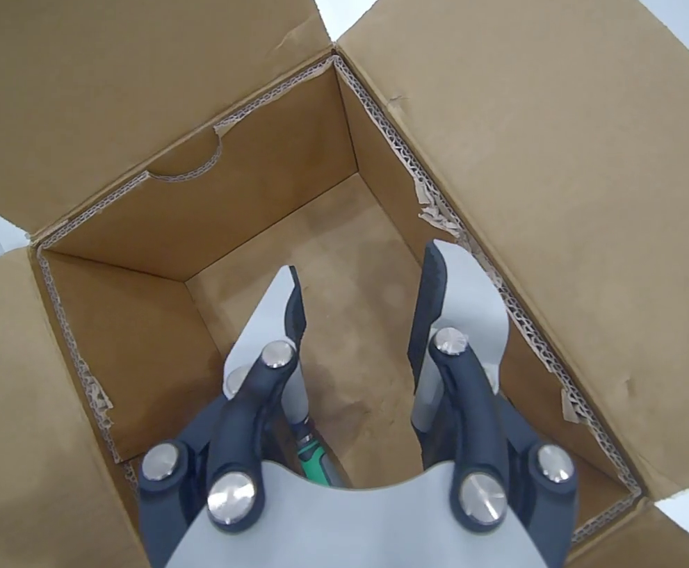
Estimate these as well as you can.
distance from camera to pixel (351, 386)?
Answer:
Somewhere near 32.6cm.
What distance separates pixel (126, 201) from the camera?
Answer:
I'd say 23.3cm.
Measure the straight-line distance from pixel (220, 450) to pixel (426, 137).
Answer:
Just about 17.4cm.
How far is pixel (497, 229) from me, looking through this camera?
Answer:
It's roughly 17.1cm from the lens.
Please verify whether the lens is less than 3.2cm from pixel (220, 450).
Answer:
nope
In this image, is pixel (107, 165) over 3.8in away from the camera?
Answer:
yep
